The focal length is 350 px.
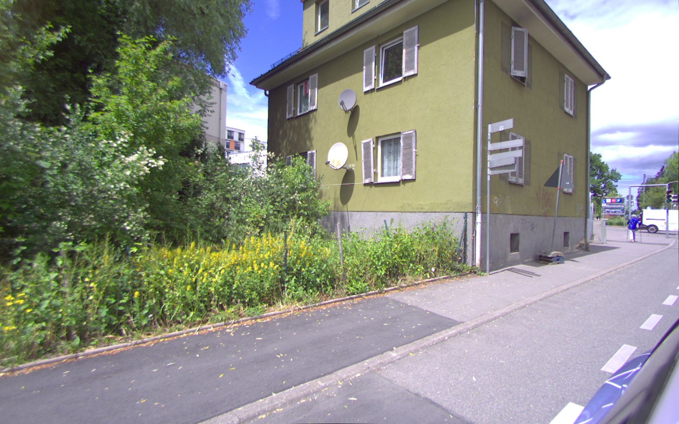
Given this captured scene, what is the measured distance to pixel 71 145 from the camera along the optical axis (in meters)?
4.77

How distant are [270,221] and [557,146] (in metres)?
10.00

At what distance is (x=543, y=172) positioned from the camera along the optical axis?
1088 cm

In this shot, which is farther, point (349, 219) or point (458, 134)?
point (349, 219)

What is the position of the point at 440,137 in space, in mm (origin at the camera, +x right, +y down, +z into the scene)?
(2660, -1711, 8855)

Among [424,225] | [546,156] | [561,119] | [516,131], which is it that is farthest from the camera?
[561,119]

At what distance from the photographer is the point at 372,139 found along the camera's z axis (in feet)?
34.6

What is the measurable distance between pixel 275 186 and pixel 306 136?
5.77m

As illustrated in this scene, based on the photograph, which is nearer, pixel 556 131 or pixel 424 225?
pixel 424 225

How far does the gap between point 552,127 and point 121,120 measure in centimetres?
1195

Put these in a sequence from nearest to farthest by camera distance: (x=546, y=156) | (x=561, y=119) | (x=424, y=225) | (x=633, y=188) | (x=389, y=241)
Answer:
(x=389, y=241)
(x=424, y=225)
(x=546, y=156)
(x=561, y=119)
(x=633, y=188)

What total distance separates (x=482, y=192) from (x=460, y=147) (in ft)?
3.84

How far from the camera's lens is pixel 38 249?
14.2ft

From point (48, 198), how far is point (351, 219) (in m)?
7.87

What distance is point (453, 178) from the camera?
28.1 ft

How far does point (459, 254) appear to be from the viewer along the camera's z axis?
26.2ft

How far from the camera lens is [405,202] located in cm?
964

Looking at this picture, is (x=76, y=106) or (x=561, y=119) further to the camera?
(x=561, y=119)

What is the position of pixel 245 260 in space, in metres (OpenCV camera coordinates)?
(-1.36, 0.76, 5.33)

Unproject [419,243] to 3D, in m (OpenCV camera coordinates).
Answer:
(1.79, 0.72, 7.43)

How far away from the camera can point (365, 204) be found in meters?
10.8

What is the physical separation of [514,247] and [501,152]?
339 centimetres

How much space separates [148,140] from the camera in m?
5.83
